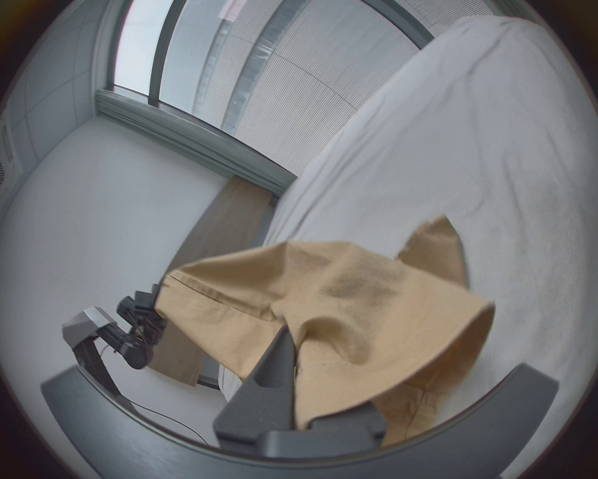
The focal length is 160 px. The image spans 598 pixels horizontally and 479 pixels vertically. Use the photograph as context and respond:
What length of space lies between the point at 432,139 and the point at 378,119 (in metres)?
0.350

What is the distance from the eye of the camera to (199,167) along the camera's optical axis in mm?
1269

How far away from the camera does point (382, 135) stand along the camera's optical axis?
391mm

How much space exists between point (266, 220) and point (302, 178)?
0.461 m

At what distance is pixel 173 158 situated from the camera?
115.0cm

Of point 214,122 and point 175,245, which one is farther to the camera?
point 214,122

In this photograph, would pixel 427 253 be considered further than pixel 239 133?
No

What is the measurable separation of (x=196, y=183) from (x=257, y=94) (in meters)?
0.855

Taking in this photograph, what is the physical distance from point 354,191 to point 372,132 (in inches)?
11.00

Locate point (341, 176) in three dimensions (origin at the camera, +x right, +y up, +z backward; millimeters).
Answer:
(145, 213, -514)

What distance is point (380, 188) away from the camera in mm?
312

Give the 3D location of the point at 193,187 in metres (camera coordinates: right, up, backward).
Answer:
(-0.873, 0.432, -1.162)

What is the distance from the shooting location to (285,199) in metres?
1.238

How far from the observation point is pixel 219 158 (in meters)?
1.180

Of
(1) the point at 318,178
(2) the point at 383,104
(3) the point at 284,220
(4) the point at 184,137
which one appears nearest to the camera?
(2) the point at 383,104

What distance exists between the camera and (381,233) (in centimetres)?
26.1

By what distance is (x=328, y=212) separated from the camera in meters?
0.476

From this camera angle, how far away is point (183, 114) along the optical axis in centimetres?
102.0

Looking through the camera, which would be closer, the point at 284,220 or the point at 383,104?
the point at 383,104

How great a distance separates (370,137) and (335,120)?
0.710 meters

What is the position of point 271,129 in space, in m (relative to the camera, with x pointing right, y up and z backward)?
(-0.212, 0.855, -1.099)

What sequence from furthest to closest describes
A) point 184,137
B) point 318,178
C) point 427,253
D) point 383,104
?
point 184,137 → point 318,178 → point 383,104 → point 427,253

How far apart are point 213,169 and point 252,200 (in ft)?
1.674
